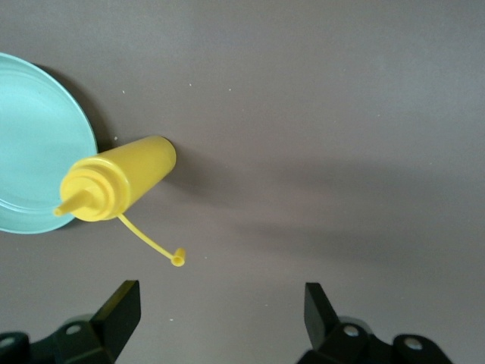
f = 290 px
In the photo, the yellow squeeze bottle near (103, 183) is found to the left of the gripper.
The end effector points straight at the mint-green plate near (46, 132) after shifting 21.1 cm left and 9.8 cm up.
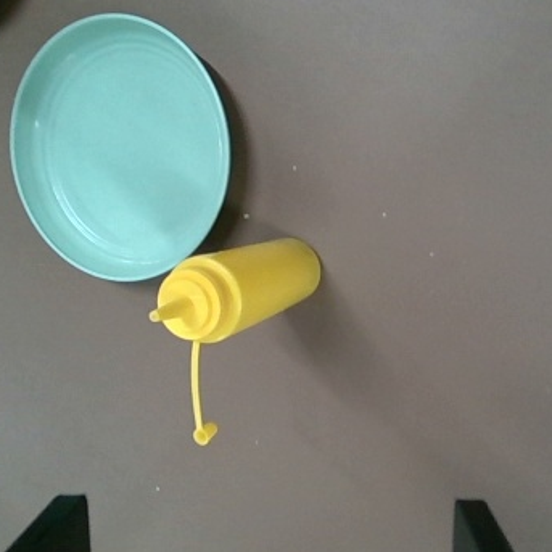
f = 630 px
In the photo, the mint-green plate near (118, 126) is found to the left of the gripper.
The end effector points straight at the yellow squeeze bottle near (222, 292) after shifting 3.9 cm left and 3.6 cm up.
